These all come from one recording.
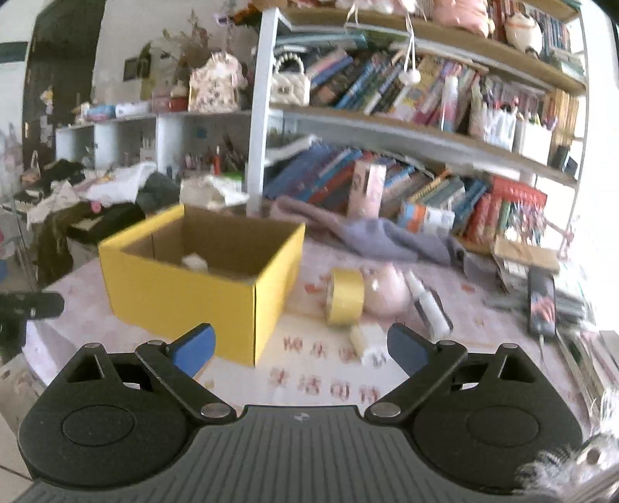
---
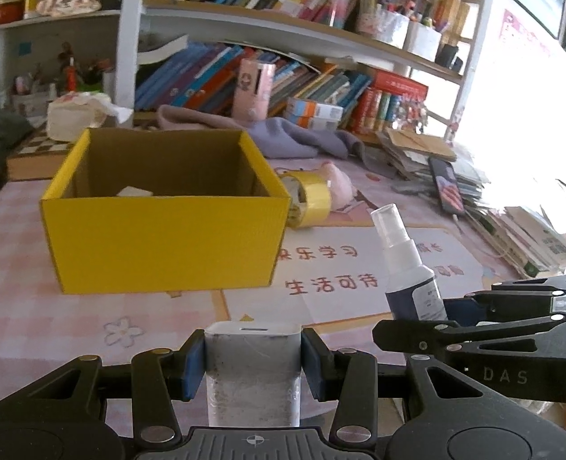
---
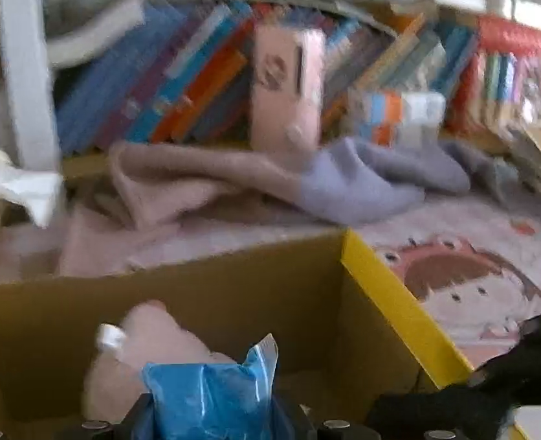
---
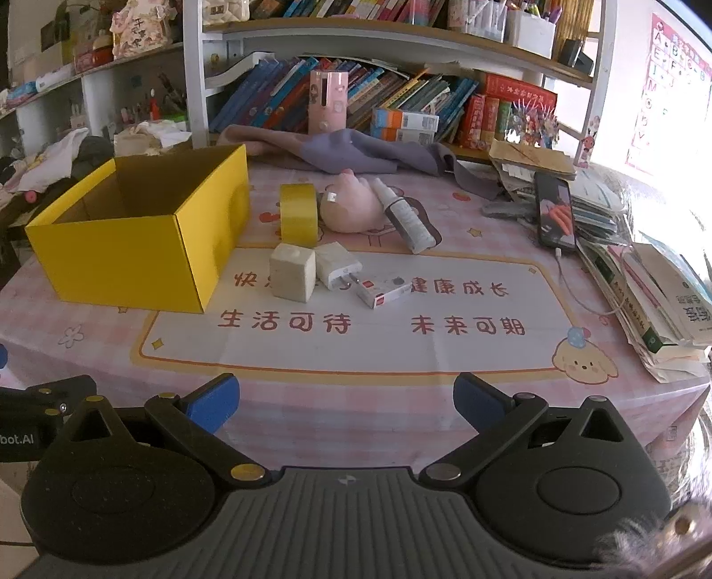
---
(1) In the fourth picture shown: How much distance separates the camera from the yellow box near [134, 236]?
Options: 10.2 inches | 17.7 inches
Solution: 10.2 inches
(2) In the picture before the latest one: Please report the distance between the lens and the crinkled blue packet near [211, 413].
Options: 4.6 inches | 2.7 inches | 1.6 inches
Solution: 4.6 inches
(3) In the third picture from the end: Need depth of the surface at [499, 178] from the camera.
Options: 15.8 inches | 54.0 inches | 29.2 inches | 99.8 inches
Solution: 54.0 inches
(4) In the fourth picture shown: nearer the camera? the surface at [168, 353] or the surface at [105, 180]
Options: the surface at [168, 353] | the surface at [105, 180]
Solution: the surface at [168, 353]
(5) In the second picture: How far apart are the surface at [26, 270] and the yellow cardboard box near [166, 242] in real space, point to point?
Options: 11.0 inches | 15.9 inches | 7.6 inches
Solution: 7.6 inches
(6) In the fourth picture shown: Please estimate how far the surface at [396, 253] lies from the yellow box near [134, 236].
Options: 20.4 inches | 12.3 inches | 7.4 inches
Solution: 12.3 inches
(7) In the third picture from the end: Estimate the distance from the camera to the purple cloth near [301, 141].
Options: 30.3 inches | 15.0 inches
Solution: 30.3 inches
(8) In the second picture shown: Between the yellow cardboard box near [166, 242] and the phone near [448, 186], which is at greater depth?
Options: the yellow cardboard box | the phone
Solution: the phone
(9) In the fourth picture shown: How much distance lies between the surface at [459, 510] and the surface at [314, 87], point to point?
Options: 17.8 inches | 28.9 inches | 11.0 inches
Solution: 28.9 inches
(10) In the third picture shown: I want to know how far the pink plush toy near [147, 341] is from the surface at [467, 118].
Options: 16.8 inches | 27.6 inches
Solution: 27.6 inches
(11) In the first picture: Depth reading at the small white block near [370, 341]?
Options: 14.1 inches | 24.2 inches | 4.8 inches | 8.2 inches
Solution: 14.1 inches
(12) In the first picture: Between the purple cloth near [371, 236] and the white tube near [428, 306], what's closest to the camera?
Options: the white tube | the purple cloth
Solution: the white tube
